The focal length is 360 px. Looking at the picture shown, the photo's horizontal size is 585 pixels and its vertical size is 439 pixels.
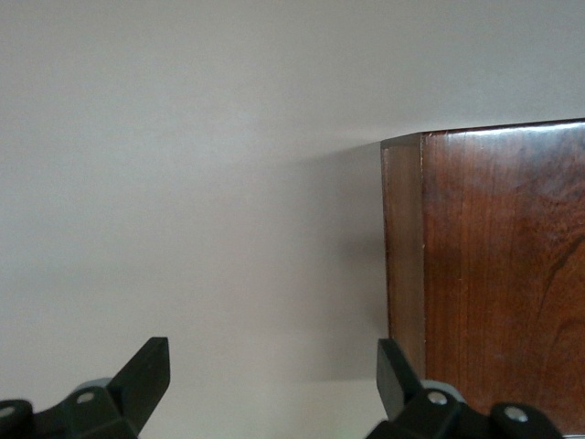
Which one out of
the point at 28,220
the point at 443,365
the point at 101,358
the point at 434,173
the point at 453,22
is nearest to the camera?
the point at 434,173

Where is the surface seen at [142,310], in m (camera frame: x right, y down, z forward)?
(-0.272, 0.154, 0.625)

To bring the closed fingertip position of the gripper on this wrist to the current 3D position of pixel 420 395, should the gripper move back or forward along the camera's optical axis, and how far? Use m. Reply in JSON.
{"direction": "back", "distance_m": 0.059}

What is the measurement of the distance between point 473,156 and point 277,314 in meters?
0.405

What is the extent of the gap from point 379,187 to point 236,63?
294 mm

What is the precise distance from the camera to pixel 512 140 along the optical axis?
0.337 metres

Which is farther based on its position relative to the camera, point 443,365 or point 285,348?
point 285,348

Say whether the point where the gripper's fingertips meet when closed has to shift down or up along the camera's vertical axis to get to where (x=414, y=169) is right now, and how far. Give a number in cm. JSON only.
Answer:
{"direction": "up", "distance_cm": 11.9}

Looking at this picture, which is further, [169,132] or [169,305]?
[169,305]

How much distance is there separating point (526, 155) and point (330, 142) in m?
0.281

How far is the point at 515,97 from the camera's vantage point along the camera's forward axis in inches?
20.76

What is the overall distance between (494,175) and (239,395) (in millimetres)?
557

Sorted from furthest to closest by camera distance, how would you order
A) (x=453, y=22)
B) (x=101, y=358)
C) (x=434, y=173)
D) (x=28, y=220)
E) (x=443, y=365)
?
1. (x=101, y=358)
2. (x=28, y=220)
3. (x=453, y=22)
4. (x=443, y=365)
5. (x=434, y=173)

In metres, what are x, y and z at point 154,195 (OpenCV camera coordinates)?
(-0.235, -0.047, 0.587)

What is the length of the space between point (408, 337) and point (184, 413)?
458 millimetres

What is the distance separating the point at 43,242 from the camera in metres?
0.612

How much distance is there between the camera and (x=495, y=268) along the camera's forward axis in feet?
1.182

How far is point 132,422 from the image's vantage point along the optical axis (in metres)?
0.123

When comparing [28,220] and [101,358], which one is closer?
[28,220]

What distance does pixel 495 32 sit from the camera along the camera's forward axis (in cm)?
51.3

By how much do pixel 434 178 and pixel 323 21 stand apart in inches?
12.79

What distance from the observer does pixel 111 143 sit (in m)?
0.575

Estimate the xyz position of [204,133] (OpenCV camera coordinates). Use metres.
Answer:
(-0.145, -0.143, 0.564)

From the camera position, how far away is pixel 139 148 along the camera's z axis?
0.574m

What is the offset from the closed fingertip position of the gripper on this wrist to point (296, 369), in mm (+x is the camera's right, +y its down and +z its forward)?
(12, 197, 466)

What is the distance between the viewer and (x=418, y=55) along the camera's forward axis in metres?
0.524

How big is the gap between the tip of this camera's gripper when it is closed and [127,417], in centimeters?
6.5
